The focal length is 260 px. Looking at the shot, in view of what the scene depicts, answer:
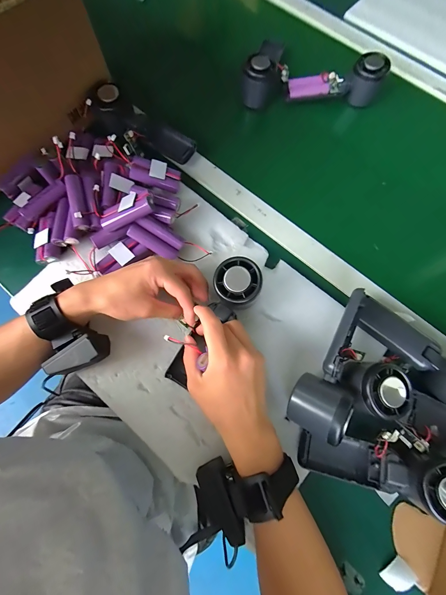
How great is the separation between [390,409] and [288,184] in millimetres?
470

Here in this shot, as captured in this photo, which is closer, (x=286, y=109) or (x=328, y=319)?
(x=328, y=319)

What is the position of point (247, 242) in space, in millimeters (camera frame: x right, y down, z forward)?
(35, -78, 371)

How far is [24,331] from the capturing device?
283 millimetres

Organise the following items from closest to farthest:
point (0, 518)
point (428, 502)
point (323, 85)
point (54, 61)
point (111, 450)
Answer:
point (0, 518) < point (428, 502) < point (54, 61) < point (111, 450) < point (323, 85)

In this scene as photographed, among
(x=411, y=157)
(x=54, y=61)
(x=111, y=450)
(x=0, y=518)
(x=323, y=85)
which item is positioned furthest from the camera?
(x=411, y=157)

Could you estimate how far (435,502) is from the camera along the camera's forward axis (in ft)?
0.818

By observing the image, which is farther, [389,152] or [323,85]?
[389,152]

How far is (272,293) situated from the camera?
34.8cm

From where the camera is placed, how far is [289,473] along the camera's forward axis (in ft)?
0.822

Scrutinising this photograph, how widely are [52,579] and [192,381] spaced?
0.175 meters

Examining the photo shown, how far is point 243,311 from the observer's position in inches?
13.39

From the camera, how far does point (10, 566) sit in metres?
0.186

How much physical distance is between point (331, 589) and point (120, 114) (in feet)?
2.075

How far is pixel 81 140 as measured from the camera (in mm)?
401

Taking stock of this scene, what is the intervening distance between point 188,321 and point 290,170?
0.429m

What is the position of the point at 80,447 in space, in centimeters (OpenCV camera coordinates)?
(-17.7, 18.6, 32.5)

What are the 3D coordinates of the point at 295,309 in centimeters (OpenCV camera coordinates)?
(9.4, 1.5, 34.3)

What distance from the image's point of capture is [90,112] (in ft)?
1.264

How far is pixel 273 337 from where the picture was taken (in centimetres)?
33.2

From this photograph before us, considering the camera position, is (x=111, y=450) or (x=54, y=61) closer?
(x=54, y=61)

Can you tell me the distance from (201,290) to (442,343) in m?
0.314

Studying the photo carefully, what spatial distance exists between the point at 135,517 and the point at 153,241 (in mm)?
327
